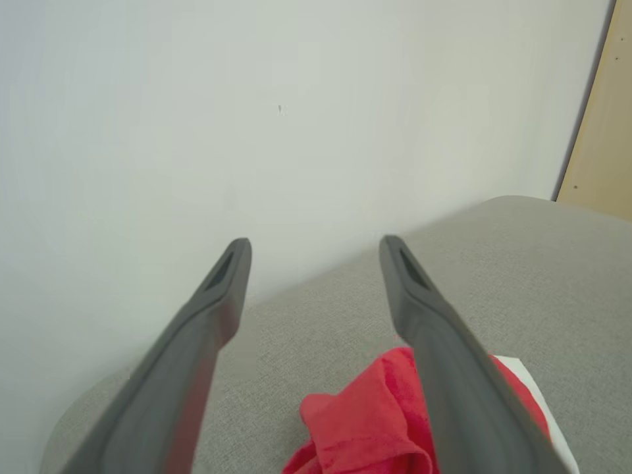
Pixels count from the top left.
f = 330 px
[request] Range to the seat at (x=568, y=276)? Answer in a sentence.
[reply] Its depth is about 383 millimetres.
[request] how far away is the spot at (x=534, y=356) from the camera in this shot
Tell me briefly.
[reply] Maybe 283 millimetres.
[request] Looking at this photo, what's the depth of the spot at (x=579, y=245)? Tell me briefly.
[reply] 444 millimetres from the camera.
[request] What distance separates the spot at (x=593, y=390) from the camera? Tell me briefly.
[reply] 258 millimetres from the camera.
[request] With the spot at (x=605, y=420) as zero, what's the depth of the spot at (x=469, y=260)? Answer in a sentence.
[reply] The gap is 158 millimetres.
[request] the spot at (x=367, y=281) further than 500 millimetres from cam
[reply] Nope
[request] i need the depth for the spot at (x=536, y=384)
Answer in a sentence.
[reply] I'd estimate 260 millimetres.
